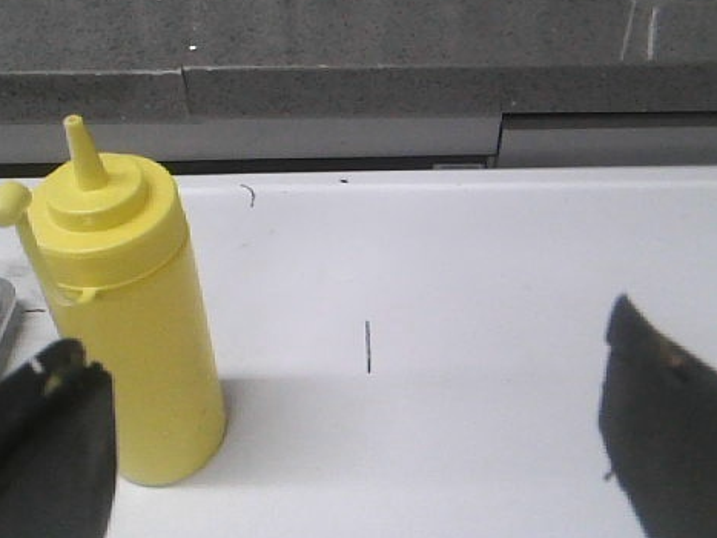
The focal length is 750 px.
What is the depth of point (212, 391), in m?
0.370
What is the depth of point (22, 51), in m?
0.534
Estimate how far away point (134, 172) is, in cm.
29.8
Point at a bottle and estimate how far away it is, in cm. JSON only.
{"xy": [103, 232], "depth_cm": 28.2}
